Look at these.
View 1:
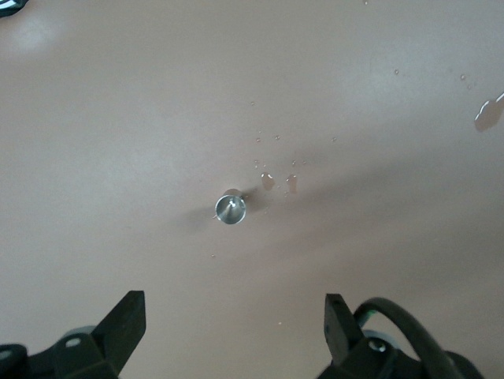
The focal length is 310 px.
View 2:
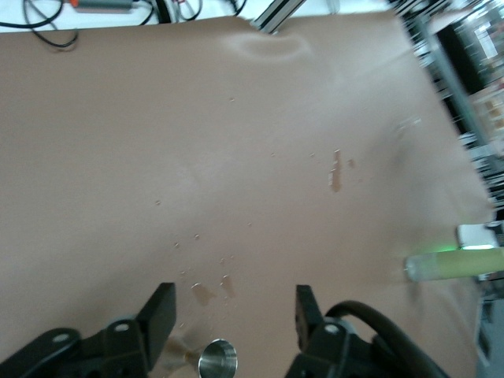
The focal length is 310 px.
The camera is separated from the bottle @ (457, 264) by 77 cm.
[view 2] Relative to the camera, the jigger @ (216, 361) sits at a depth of 33 cm.
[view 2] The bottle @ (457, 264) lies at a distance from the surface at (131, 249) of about 77 cm.
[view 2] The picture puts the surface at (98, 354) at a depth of 10 cm.
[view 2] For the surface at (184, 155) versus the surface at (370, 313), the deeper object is the surface at (184, 155).
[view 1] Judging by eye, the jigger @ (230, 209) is 50 cm from the camera.
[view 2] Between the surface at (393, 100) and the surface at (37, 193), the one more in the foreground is the surface at (37, 193).
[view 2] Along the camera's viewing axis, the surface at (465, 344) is 95 cm out.
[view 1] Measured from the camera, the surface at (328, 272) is 63 cm away.
